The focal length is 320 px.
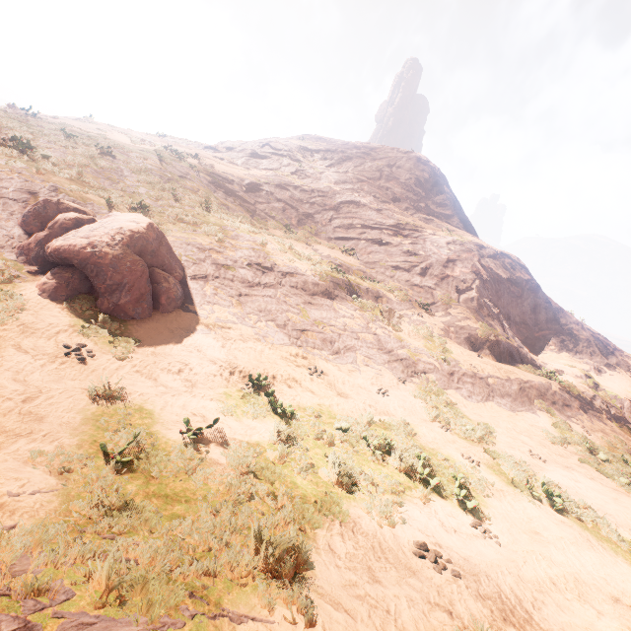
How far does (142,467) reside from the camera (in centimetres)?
496

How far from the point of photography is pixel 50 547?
3.05 metres

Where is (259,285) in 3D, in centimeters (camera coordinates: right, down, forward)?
(-243, -131, 1378)

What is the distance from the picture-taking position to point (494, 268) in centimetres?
2666

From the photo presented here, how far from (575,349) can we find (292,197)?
2731 cm

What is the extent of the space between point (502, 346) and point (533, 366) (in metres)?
3.62

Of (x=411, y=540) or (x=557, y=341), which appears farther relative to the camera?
(x=557, y=341)

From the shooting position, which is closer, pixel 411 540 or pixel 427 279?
pixel 411 540

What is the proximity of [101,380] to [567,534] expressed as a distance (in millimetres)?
11205

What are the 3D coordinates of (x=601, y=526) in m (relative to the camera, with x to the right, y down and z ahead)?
(7.20, 5.32, 7.93)

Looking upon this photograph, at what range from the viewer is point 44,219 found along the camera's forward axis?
34.8 ft

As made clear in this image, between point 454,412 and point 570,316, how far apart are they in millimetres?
25376

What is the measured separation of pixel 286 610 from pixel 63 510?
9.25 ft

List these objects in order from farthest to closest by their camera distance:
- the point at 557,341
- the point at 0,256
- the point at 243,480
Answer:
the point at 557,341, the point at 0,256, the point at 243,480

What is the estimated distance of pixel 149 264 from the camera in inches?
427

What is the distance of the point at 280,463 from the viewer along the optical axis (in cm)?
634

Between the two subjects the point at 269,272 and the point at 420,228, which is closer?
the point at 269,272

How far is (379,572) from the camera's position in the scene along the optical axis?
14.2 feet

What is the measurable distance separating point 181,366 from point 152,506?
4.82 metres

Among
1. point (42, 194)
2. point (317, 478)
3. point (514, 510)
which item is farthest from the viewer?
point (42, 194)

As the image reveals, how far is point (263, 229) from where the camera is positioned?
21062 millimetres

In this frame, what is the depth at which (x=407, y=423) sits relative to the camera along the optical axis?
33.7 ft

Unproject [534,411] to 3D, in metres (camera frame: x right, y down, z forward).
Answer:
(10.60, 4.64, 15.24)
